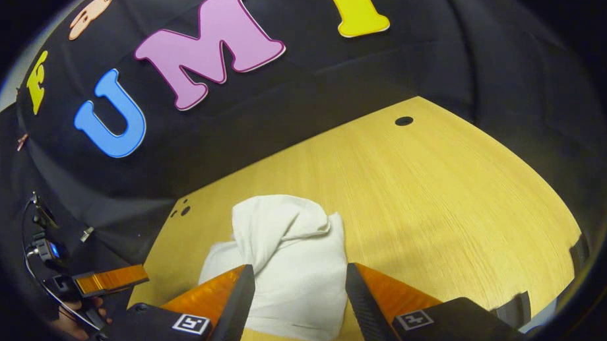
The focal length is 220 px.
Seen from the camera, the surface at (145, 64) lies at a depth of 42 cm.
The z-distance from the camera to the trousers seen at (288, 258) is 33 cm.
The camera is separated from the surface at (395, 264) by 26 cm.
